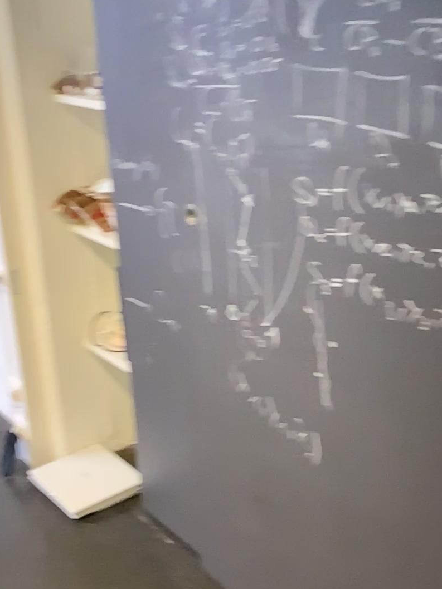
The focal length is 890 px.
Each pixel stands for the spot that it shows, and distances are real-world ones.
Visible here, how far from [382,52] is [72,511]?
1852 mm

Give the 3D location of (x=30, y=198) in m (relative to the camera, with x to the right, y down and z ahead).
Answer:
(-0.59, -0.30, 2.81)

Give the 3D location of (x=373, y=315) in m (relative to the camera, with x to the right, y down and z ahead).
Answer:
(0.29, 0.04, 1.65)

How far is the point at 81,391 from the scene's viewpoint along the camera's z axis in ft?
10.1

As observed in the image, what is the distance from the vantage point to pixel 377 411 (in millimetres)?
1700

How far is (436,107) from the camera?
1410 mm

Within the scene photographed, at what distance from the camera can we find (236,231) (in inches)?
77.6

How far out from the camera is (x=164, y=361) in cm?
245

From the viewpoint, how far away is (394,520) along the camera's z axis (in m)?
1.73

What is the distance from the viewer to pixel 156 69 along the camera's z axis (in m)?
2.13

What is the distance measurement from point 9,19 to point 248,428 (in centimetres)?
142

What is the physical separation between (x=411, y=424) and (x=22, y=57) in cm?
171

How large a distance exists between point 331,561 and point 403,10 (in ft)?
3.86

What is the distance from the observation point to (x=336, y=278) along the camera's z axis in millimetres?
1718

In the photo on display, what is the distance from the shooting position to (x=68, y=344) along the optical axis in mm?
3008

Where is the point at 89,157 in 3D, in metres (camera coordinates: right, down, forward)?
(-0.41, -0.43, 2.84)
